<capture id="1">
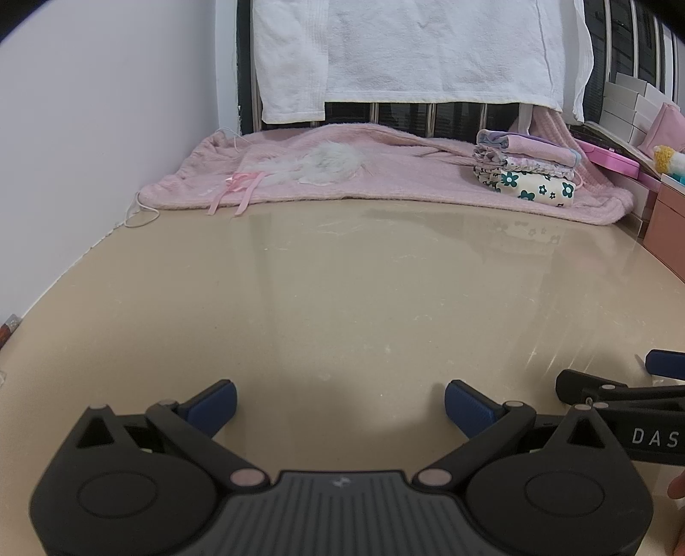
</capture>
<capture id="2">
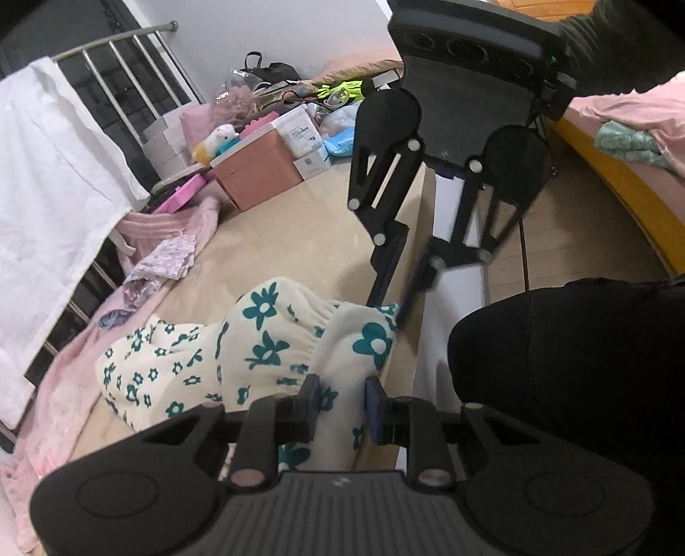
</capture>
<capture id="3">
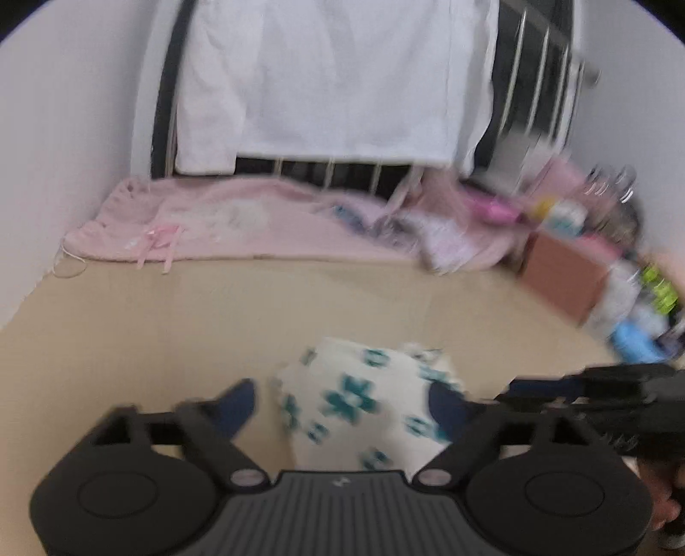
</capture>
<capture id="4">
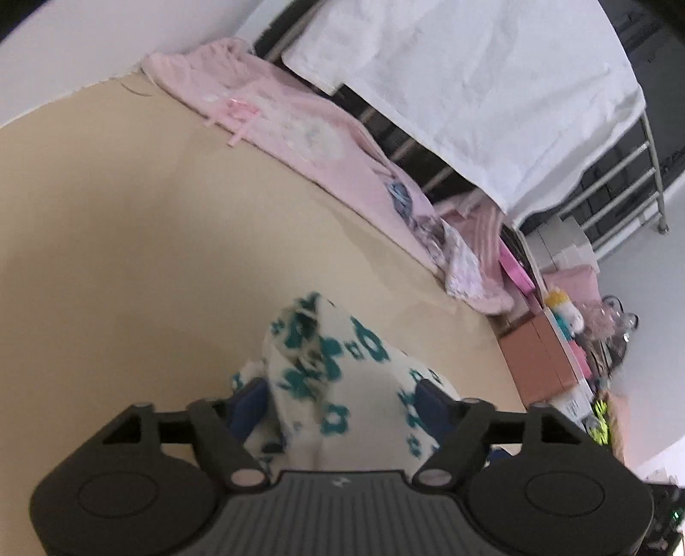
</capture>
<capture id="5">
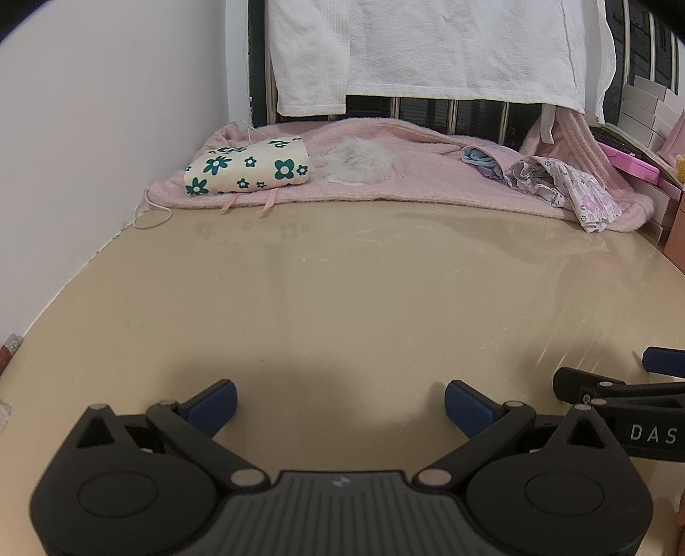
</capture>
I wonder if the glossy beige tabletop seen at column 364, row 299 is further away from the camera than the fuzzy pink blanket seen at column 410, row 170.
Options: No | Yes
No
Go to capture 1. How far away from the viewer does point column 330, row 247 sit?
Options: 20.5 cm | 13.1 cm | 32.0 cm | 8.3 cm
32.0 cm
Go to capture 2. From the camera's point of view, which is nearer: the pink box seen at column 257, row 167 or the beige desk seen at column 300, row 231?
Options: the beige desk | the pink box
the beige desk
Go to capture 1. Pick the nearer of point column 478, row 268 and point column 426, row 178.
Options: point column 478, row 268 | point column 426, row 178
point column 478, row 268
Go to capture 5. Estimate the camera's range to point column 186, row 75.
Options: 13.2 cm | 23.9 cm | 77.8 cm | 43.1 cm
43.1 cm
